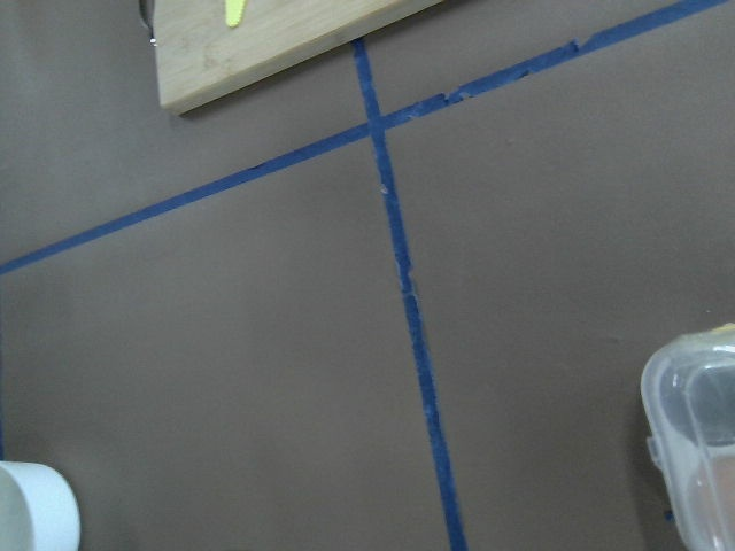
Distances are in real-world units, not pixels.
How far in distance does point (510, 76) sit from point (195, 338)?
28.4 centimetres

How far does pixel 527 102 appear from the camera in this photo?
31.7 cm

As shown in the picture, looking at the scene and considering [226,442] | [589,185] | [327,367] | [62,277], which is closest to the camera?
[589,185]

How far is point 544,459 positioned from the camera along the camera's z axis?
29.0cm

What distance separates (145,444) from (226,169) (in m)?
0.219

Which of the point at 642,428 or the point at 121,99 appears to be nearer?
the point at 642,428

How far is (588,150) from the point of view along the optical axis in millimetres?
300

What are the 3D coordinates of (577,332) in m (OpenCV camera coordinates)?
(0.114, 0.032, 0.291)

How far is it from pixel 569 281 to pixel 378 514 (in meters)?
0.180

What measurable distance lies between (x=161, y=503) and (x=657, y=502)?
329 millimetres

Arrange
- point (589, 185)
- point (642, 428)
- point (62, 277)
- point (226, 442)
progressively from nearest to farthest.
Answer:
point (642, 428) < point (589, 185) < point (226, 442) < point (62, 277)

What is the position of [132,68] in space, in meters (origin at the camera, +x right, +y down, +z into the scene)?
(-0.206, -0.179, 0.462)

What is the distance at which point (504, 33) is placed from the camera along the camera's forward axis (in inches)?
12.92

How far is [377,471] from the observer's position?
0.327 metres

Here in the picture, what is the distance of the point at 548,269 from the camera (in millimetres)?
301

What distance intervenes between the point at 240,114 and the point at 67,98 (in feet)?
0.679

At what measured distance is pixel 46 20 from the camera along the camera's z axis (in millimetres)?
522

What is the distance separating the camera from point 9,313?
1.603 feet

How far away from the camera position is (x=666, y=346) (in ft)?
0.897

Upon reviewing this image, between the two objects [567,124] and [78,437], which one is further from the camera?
[78,437]

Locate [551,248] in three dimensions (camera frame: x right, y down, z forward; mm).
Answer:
(104, -14, 302)

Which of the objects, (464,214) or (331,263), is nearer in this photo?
(464,214)
